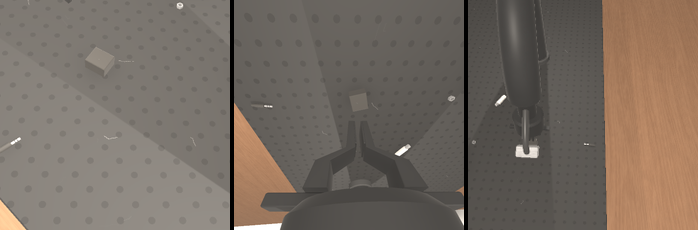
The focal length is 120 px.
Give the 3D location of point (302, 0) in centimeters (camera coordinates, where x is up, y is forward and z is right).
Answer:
(13.5, 13.4, -5.5)

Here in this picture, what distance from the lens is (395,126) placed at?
0.922 ft

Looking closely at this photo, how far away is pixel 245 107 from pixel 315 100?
0.132m

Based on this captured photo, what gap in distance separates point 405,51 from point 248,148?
1629mm

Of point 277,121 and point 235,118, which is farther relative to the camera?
point 235,118

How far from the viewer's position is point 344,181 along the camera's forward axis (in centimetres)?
45.7

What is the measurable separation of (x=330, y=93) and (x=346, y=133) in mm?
114

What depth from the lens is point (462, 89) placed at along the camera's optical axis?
0.228m

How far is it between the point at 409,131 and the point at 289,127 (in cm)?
28.9

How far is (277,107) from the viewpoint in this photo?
0.732ft

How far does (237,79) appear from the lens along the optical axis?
18.5cm

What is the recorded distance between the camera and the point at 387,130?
0.947 feet

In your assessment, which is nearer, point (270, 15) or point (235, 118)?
point (270, 15)

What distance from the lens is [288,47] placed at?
163mm

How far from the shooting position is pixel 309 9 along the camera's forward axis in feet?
0.457

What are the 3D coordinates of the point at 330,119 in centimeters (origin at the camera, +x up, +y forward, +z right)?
(-1.0, 25.2, -4.0)

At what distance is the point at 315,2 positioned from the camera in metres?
0.136

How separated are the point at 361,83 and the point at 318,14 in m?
0.111

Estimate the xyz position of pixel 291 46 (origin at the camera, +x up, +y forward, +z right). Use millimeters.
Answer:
(97, 162, -82)

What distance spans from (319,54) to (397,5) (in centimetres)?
11.8

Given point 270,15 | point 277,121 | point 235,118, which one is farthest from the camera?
point 235,118

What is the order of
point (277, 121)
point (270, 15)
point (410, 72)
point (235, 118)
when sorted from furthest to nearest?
point (235, 118)
point (277, 121)
point (410, 72)
point (270, 15)
